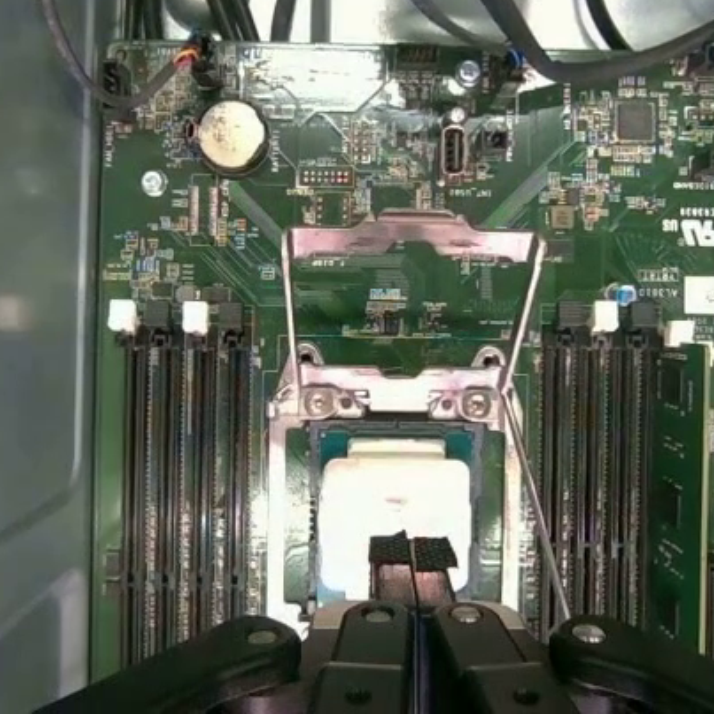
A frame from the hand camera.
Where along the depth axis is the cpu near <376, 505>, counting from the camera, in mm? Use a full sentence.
Along the camera's viewing axis, the cpu near <376, 505> is 205 millimeters out.
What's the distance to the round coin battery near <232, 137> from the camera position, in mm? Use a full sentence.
From the viewpoint of this photo, the round coin battery near <232, 137> is 208 millimeters away.
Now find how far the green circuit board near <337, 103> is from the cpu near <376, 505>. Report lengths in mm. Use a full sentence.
The real-world distance between the cpu near <376, 505> and the green circuit board near <337, 103> is approximately 121 millimeters.
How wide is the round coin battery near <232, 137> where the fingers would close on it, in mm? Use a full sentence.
A gripper closing on the round coin battery near <232, 137> needs an opening of about 24 millimeters.
